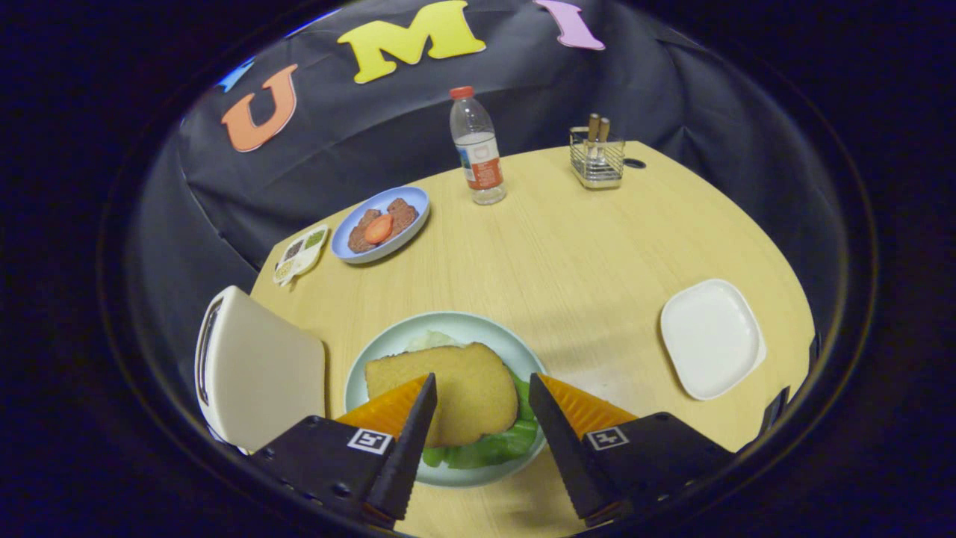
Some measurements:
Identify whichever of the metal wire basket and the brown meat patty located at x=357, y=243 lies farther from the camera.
The brown meat patty

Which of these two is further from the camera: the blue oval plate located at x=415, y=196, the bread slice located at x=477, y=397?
The blue oval plate

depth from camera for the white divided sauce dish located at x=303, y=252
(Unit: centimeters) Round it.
42 centimetres

